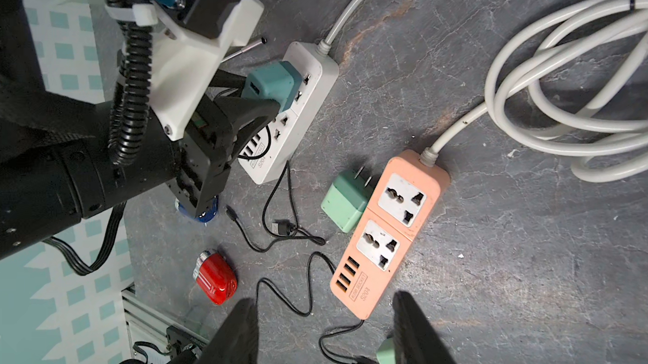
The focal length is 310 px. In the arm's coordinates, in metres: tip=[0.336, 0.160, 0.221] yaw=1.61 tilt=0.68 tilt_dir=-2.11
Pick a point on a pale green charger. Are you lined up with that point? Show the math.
Pale green charger: pixel (385, 360)
Spot straight below the gripper: (463, 186)
Offset right in the image ≈ -0.059 m
Offset up in the image ≈ -0.166 m
Image right, in the arm's axes = (cos(yaw), sin(yaw)) = (cos(1.61), sin(1.61)) = (-0.039, 0.999)
Image up, in the arm's axes = (-sin(yaw), cos(yaw)) = (-0.999, -0.039)
Move = offset right * image right + offset up * image up = -0.059 * (-0.039, 0.999) + (-0.166) * (-0.999, -0.039) = (0.168, -0.052) m
Target = tip + move = (0.336, 0.160) + (0.168, -0.052) = (0.504, 0.108) m
Length of the move = sqrt(0.168^2 + (-0.052)^2) = 0.176 m
Lined up (within 0.02 m)? 0.176 >= 0.02, so no
